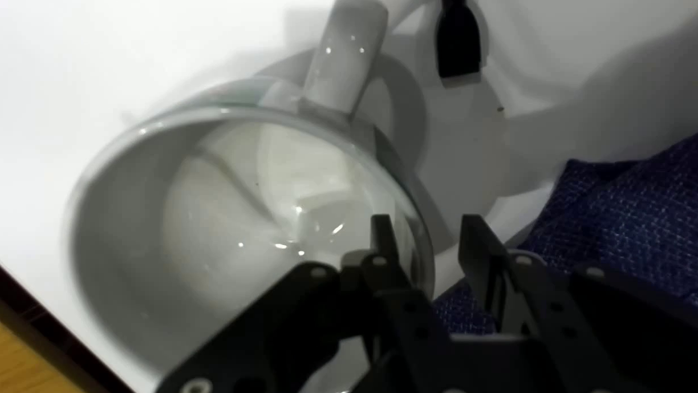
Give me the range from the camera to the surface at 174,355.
The surface at 174,355 sits about 5.9 in away.
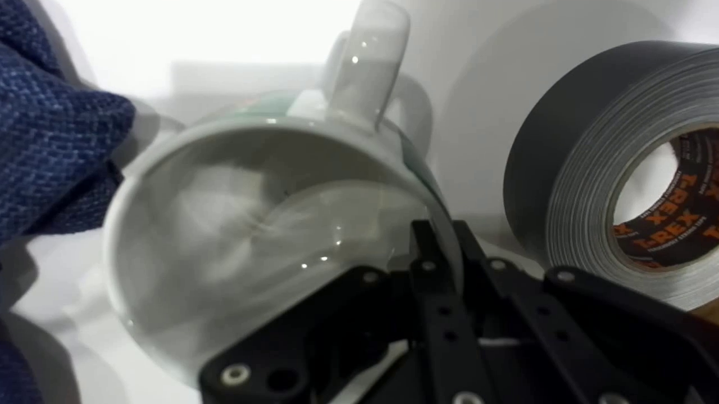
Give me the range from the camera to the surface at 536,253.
The surface at 536,253 sits about 8.9 in away.
